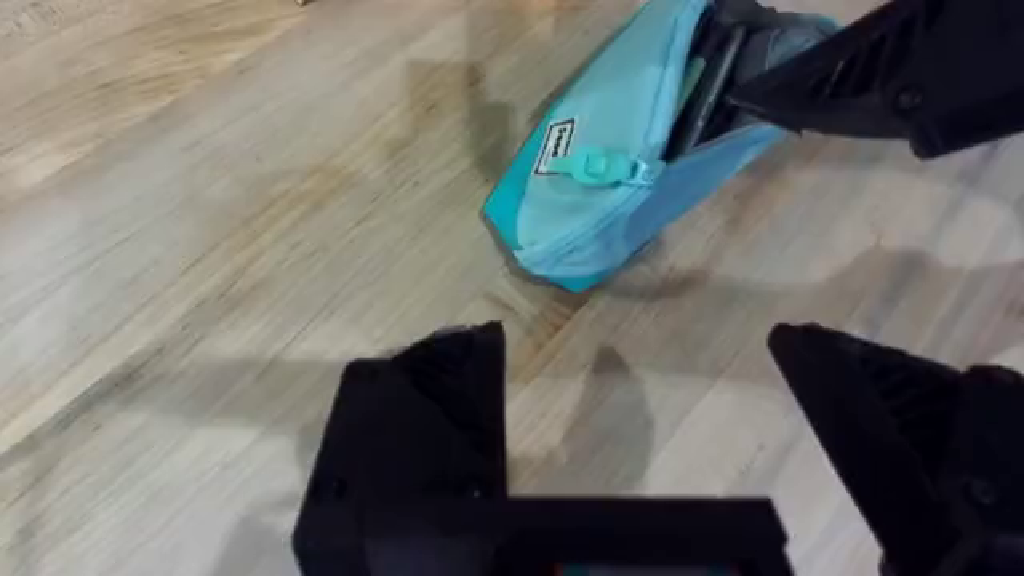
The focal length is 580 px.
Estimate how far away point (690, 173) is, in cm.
27.5
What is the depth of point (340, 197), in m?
0.314
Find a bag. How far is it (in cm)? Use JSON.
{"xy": [588, 194], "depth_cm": 27.7}
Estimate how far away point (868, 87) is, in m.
0.191
